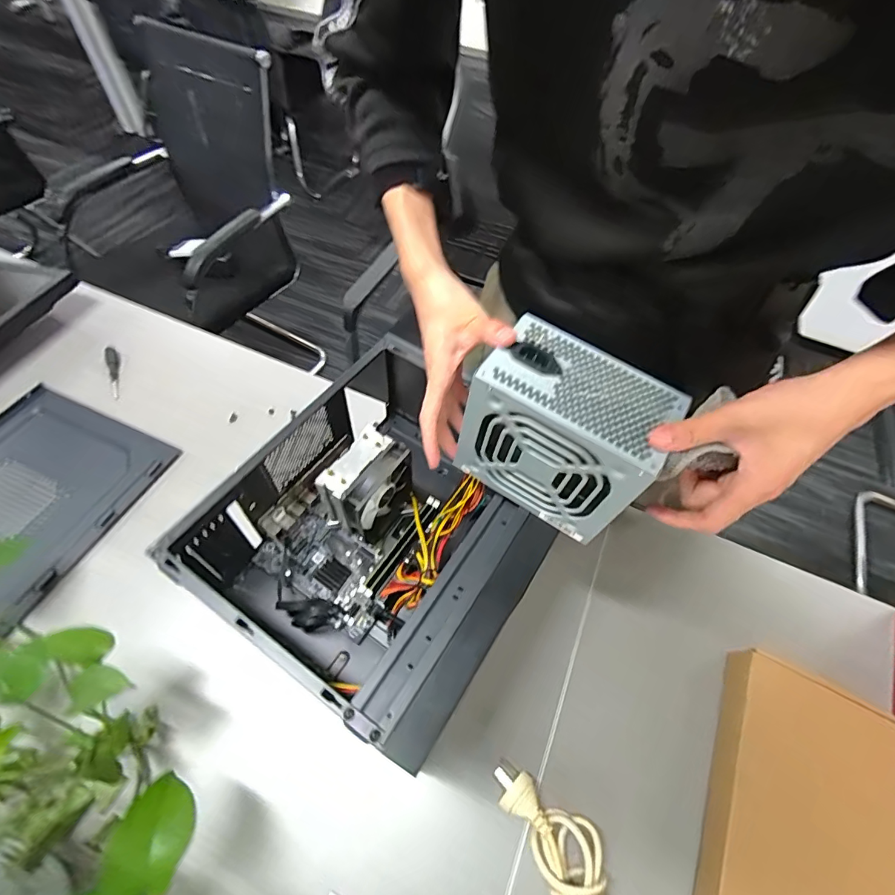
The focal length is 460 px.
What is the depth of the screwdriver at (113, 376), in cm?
74.1
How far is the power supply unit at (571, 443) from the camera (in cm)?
40.6
